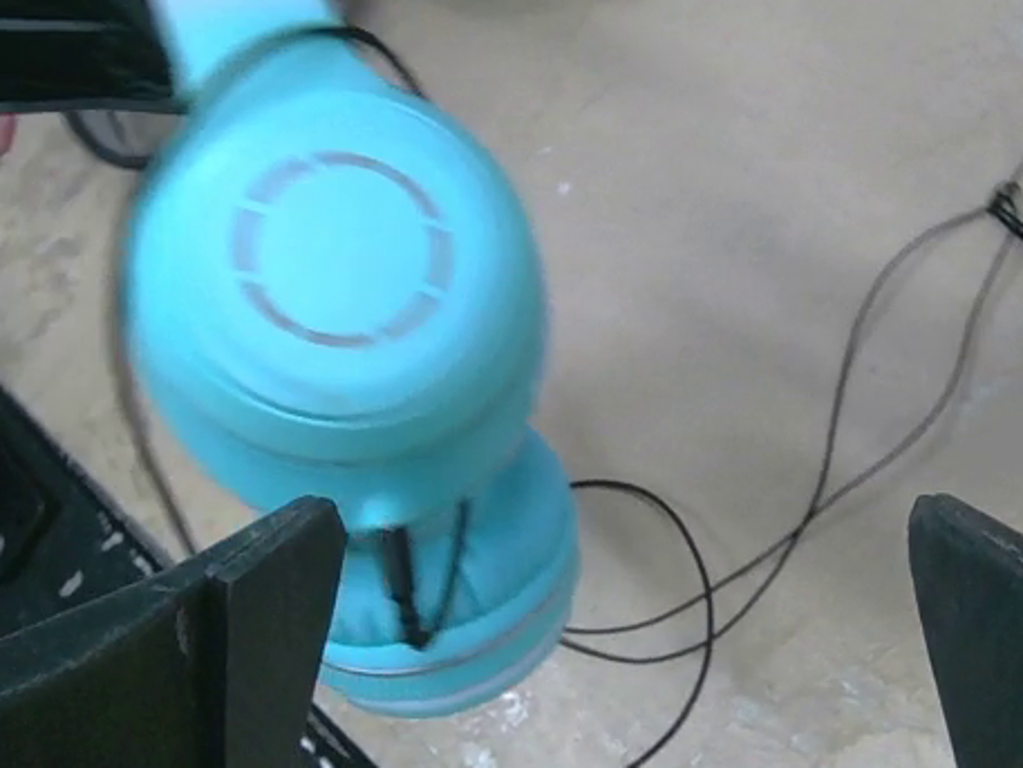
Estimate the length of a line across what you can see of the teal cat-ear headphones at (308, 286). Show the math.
Physical span ≈ 7.0 cm
Edge pixels: (122, 312), (539, 254)
Span in pixels = sqrt((539 - 122)^2 + (312 - 254)^2) = 421 px
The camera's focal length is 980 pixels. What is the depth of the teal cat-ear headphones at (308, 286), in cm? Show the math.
Distance from the camera = focal length * physical span / span in pixels = 980 * 7.0 / 421 = 16.3 cm
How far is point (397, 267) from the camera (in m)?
0.160
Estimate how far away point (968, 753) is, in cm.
12.4
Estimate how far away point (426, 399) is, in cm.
16.0
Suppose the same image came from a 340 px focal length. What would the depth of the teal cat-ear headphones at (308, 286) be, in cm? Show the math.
Distance from the camera = focal length * physical span / span in pixels = 340 * 7.0 / 421 = 5.7 cm
